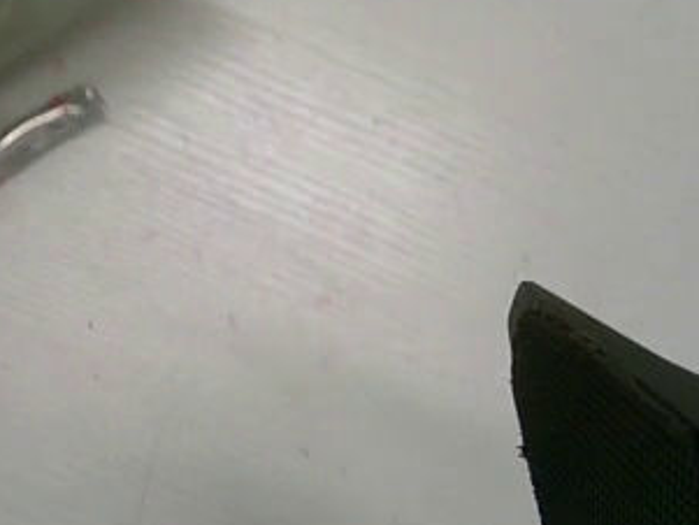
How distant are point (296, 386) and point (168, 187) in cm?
8.3

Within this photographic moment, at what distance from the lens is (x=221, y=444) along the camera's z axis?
1.020ft

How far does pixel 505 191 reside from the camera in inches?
13.18

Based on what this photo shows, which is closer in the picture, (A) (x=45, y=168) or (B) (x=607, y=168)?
(A) (x=45, y=168)

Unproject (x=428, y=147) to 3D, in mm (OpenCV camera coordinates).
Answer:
(28, -42, 334)

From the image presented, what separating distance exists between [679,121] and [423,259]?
11.1 cm

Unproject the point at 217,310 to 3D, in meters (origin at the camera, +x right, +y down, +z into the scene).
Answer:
(-0.046, 0.016, 0.317)

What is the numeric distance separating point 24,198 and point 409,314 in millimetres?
142

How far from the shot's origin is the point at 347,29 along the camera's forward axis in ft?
1.104

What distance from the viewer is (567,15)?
1.140 feet

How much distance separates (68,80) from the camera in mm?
322

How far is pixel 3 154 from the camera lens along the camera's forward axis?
30.6 centimetres

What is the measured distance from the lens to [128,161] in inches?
12.61

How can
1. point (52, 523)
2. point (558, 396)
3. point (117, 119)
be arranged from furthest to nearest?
point (117, 119), point (52, 523), point (558, 396)

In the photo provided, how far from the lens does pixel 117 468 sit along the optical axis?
306mm

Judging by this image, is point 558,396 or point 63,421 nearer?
point 558,396

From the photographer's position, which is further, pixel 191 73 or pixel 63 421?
pixel 191 73

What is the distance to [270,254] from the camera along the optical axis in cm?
32.2

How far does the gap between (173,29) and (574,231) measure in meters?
0.164

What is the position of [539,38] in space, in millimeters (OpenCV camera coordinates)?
(71, -85, 345)

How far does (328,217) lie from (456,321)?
0.190 ft

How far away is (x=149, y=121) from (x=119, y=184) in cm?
2.5

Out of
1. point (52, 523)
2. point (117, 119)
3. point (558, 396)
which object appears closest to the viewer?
point (558, 396)
